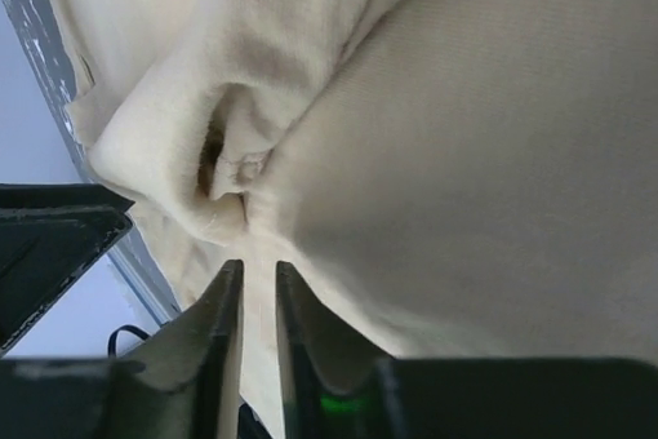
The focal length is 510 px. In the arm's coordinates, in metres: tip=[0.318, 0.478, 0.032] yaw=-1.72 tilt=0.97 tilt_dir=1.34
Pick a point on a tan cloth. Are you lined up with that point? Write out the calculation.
Tan cloth: at (355, 106)
Where the gripper would land if it went straight down: (297, 249)
Error right in the picture ~ 0.016 m
Error up in the picture ~ 0.061 m
Picture right, in the arm's axes = (cos(yaw), sin(yaw)) = (cos(-1.72), sin(-1.72)) = (-0.149, -0.989)
Picture up, in the arm's axes = (-sin(yaw), cos(yaw)) = (0.989, -0.149)
Move = error right * picture right + error up * picture up = 0.016 * (-0.149, -0.989) + 0.061 * (0.989, -0.149) = (0.058, -0.025) m
Target = tip + move = (0.318, 0.478) + (0.058, -0.025) = (0.376, 0.453) m
Length of the move = sqrt(0.058**2 + (-0.025)**2) = 0.063 m
Lined up (within 0.02 m)? 0.063 >= 0.02, so no
